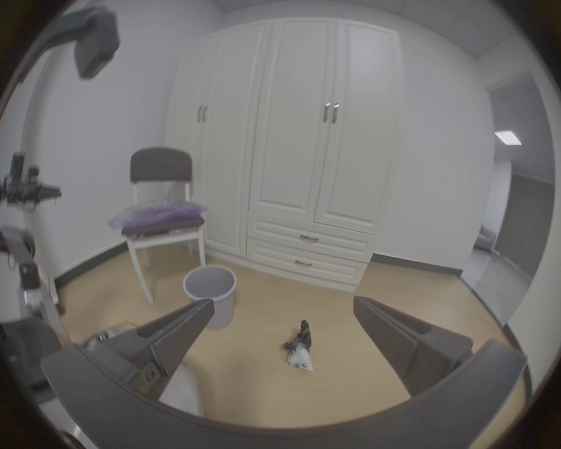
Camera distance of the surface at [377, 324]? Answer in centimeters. 6.2 centimeters.
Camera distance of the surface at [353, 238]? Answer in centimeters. 82.1 centimeters.
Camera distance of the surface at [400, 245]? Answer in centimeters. 129.1 centimeters.
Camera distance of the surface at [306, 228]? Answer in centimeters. 86.9 centimeters.
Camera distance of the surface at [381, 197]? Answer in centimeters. 71.7 centimeters.
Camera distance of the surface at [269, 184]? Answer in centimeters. 84.7 centimeters.
